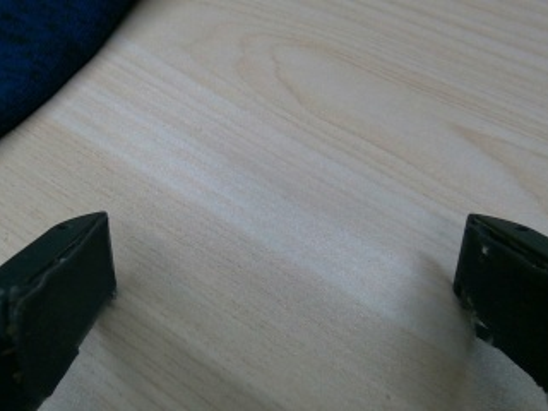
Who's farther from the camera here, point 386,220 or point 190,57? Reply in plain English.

Point 190,57 is further.

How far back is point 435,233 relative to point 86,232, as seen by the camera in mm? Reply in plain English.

Point 435,233 is farther by 37 millimeters.

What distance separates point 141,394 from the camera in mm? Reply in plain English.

About 87 millimeters from the camera.

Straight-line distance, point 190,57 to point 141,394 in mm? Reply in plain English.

About 114 millimeters, straight-line.

